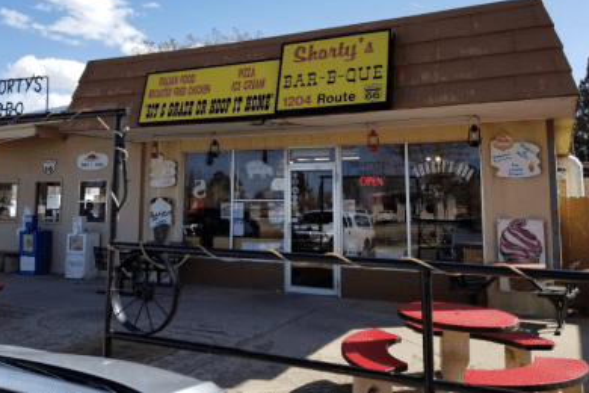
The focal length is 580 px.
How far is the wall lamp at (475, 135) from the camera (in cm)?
950.0
